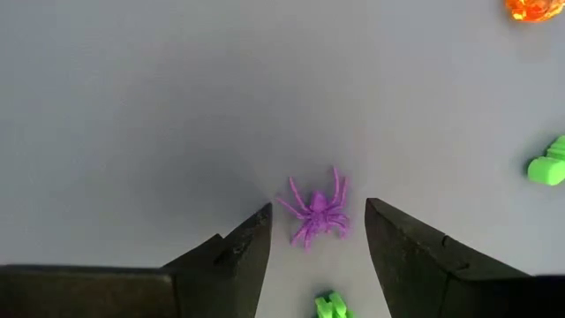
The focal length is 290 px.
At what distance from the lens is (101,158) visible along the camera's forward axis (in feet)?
0.27

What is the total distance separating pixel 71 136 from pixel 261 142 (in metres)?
0.05

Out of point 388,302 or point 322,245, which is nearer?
point 388,302

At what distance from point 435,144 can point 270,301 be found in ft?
0.30

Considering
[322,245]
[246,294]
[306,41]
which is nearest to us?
[246,294]

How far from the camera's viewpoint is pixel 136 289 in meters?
0.04

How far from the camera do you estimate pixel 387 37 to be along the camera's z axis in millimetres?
97

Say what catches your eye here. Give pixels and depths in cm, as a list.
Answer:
- purple spider (317, 212): 10.7 cm

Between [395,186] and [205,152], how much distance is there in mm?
75

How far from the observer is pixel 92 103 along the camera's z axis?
0.08 m

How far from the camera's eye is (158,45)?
7.9 centimetres

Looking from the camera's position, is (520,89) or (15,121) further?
(520,89)

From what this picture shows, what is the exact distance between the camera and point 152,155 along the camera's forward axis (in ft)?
0.28

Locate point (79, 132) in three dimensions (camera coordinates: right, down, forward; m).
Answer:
(-0.058, -0.008, 0.079)

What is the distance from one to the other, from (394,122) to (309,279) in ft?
0.23

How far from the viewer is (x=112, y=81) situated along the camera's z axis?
0.08 m

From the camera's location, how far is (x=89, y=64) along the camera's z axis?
2.98 inches

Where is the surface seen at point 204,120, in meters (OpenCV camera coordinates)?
(-0.025, -0.013, 0.088)
